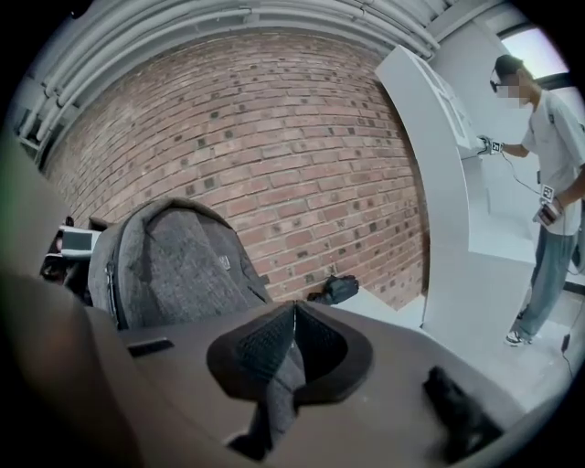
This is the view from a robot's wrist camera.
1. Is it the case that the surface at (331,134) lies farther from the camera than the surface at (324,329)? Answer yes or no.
Yes
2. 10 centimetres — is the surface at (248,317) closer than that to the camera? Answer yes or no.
Yes
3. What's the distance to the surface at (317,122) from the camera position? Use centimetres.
About 50 centimetres
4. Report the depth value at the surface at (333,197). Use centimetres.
About 55 centimetres
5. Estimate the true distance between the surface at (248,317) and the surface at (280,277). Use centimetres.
About 47 centimetres
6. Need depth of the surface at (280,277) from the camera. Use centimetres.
About 53 centimetres
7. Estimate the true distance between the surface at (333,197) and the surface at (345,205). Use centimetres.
About 6 centimetres
